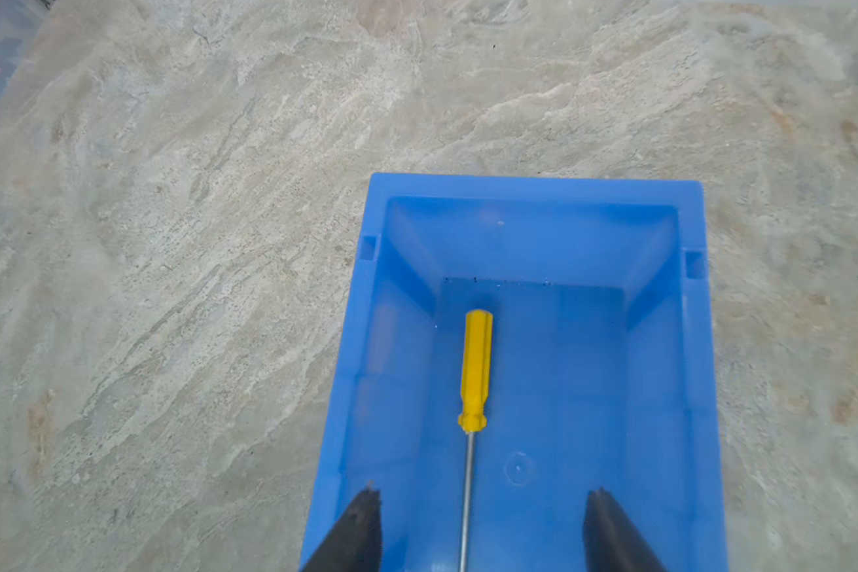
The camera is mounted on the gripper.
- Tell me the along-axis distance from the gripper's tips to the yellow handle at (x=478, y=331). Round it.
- 17 cm
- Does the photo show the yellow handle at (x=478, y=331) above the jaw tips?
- yes
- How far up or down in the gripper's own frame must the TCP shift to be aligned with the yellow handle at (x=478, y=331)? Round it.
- down by 7 cm
